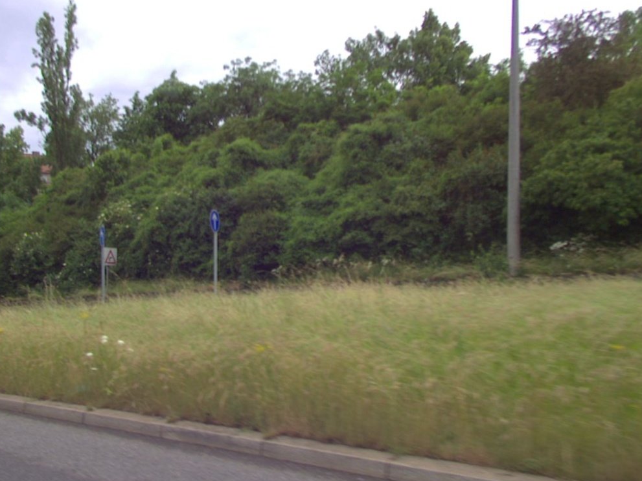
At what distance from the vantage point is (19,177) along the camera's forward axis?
211 ft

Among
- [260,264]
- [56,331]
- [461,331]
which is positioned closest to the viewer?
[461,331]

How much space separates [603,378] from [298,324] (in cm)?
369

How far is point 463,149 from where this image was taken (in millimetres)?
28179

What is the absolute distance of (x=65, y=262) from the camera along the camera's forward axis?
36009mm

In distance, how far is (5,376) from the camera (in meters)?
8.37

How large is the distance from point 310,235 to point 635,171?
11539mm

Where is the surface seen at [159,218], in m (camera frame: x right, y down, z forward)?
(-8.21, -1.13, 32.27)

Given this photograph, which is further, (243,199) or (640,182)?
(243,199)

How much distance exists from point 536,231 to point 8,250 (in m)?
30.1

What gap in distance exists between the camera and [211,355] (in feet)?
21.9

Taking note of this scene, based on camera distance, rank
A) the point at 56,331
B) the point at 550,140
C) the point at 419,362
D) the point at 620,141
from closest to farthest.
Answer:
the point at 419,362 → the point at 56,331 → the point at 620,141 → the point at 550,140

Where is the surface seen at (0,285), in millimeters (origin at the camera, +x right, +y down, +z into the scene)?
(-19943, 2641, 37680)

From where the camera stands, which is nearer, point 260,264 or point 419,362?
point 419,362

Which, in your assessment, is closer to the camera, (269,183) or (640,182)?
(640,182)

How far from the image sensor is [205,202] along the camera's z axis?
3083 cm

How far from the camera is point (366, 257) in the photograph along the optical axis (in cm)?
2666

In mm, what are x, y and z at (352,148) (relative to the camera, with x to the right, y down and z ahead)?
(1283, -3929, 29472)

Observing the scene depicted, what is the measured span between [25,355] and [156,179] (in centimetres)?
3161

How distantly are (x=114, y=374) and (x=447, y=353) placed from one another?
3759 millimetres

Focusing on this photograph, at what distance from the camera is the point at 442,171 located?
2895 cm

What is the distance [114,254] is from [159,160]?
1505cm

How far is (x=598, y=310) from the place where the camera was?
7.50 meters
